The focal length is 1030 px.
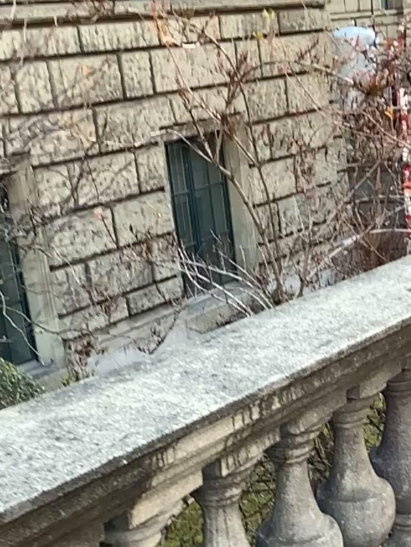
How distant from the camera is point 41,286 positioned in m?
2.23

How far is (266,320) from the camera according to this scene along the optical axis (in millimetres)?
2221

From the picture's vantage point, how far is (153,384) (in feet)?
5.94

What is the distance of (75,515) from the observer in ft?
5.17

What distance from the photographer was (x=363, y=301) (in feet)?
7.68

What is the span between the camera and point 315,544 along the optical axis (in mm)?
2316

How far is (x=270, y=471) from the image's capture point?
2.14 metres

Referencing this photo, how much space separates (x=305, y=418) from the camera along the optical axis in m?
2.17

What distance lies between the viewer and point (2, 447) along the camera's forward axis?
5.12ft
